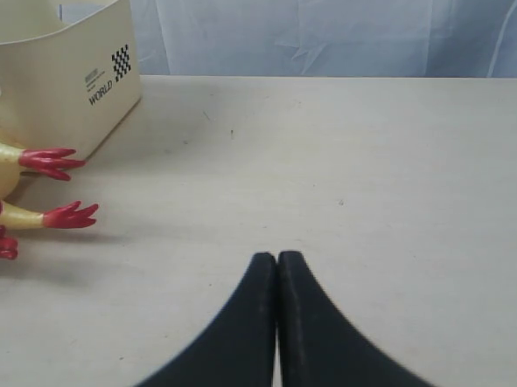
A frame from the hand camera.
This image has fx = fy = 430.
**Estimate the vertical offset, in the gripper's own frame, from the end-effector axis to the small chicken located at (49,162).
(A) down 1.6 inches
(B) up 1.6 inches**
(A) down 1.6 inches

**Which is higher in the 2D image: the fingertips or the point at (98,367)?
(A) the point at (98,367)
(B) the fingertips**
(B) the fingertips

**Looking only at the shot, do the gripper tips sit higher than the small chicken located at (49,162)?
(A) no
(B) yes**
(A) no

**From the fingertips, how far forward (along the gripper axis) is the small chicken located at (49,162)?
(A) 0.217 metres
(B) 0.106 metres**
(A) 0.217 metres

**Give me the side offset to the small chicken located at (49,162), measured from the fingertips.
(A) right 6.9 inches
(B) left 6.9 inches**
(B) left 6.9 inches

